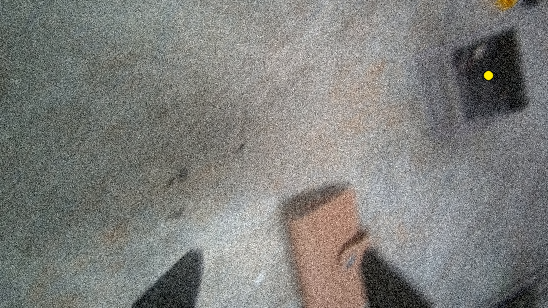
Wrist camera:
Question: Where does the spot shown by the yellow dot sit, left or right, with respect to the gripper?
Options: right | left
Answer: right

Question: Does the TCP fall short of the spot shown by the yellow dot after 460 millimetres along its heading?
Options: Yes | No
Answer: No

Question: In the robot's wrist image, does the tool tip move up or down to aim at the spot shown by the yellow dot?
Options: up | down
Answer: up

